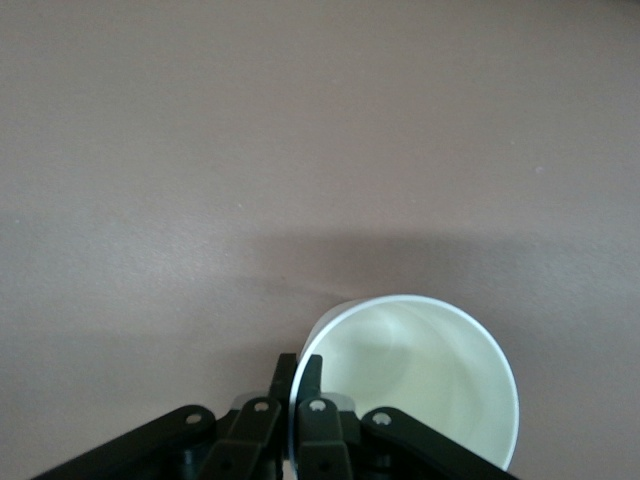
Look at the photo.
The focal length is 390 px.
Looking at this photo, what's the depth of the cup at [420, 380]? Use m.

Roughly 0.197 metres.

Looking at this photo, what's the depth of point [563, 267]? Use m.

Roughly 0.226 metres.

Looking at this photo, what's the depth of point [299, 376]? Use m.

Roughly 0.138 metres.

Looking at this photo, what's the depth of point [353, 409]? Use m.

Roughly 0.126 metres.

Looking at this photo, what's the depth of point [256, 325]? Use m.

Roughly 0.215 metres.

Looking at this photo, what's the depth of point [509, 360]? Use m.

Roughly 0.222 metres.

